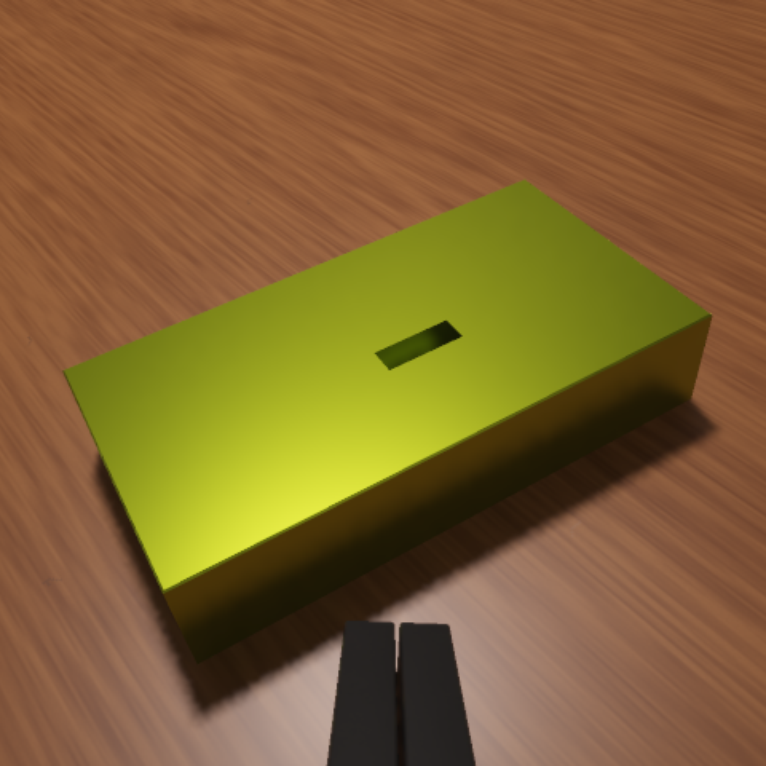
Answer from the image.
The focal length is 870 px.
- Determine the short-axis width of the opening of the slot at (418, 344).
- Approximately 0.3 inches.
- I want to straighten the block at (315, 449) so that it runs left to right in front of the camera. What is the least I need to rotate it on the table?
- Approximately 30°.
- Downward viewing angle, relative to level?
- Approximately 45°.
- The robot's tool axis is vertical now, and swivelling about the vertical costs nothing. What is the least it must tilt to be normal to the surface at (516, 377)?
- Approximately 0°.
